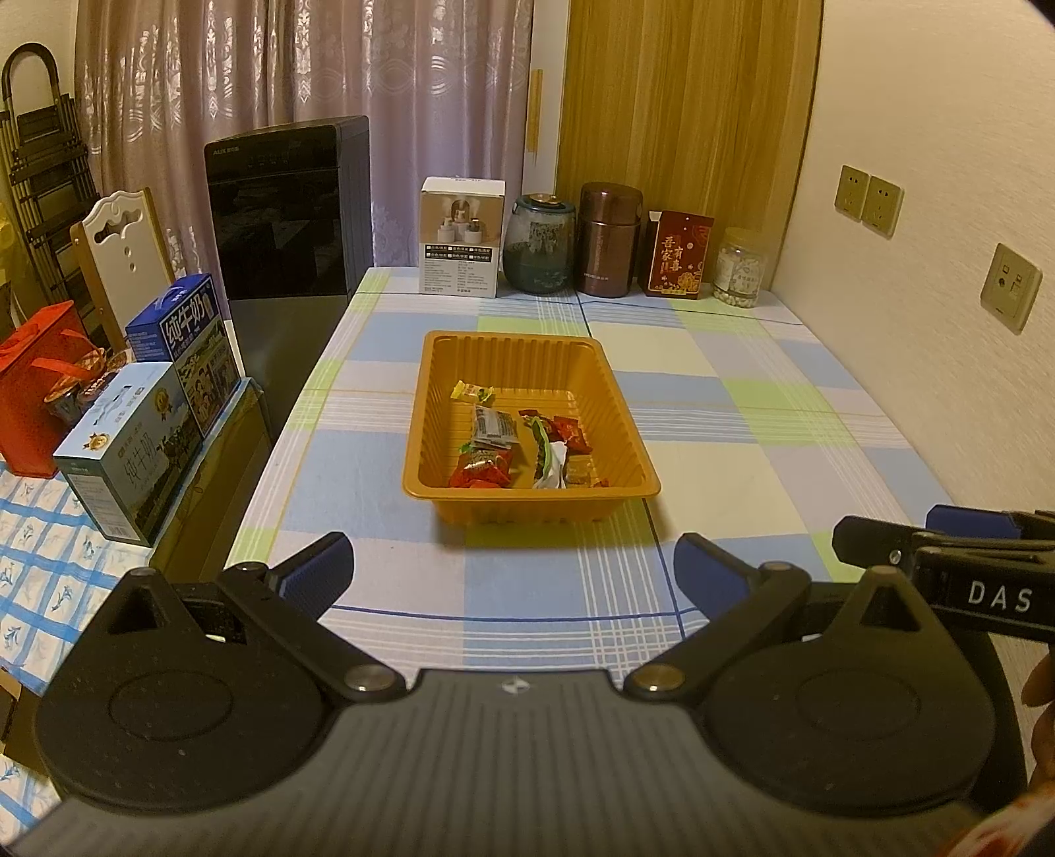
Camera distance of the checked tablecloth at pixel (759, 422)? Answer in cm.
The checked tablecloth at pixel (759, 422) appears at a camera distance of 59.0 cm.

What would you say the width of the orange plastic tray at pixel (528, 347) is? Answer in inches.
The orange plastic tray at pixel (528, 347) is roughly 8.5 in across.

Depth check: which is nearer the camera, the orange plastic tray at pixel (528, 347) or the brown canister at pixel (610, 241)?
In this photo, of the orange plastic tray at pixel (528, 347) and the brown canister at pixel (610, 241), the one closer to the camera is the orange plastic tray.

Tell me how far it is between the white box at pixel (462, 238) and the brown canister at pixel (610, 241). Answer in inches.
Between the white box at pixel (462, 238) and the brown canister at pixel (610, 241), the distance is 10.1 in.

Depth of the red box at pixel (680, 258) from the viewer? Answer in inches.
The red box at pixel (680, 258) has a depth from the camera of 32.5 in.

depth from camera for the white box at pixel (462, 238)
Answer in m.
The white box at pixel (462, 238) has a depth from the camera of 0.756 m.

